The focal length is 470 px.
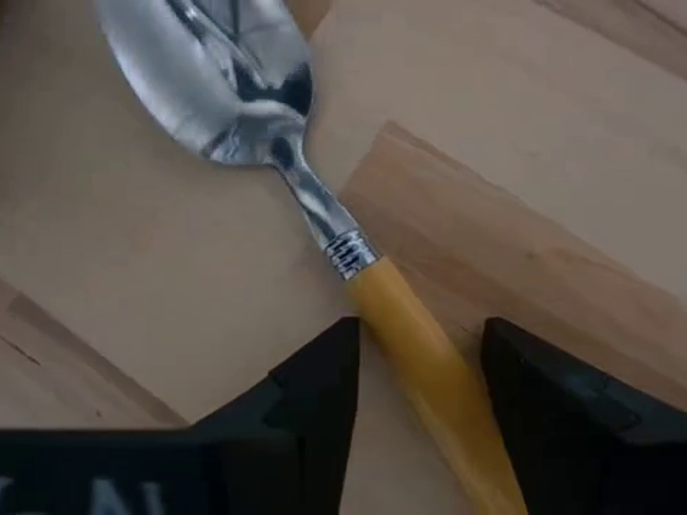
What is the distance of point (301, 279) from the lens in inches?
4.46

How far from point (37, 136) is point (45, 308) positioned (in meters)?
0.044

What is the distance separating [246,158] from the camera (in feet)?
0.367

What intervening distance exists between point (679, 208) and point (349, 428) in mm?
87

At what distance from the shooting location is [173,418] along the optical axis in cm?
12.0

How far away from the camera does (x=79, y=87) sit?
4.87 inches

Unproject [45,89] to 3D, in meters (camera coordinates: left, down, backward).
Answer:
(0.076, -0.043, -0.125)

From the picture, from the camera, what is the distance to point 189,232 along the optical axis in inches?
4.67

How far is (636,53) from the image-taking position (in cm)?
9.9

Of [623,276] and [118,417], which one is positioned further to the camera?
[118,417]

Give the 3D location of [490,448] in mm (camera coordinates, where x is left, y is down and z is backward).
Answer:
(-32, 42, -98)

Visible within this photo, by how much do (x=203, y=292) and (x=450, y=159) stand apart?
0.223ft

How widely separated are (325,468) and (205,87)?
8.6 cm

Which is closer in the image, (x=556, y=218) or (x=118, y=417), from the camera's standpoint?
(x=556, y=218)

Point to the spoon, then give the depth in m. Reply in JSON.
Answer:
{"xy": [311, 215], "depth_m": 0.109}

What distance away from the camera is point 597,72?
0.329 feet

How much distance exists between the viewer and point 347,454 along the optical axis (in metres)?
0.090

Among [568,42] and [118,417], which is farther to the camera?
[118,417]
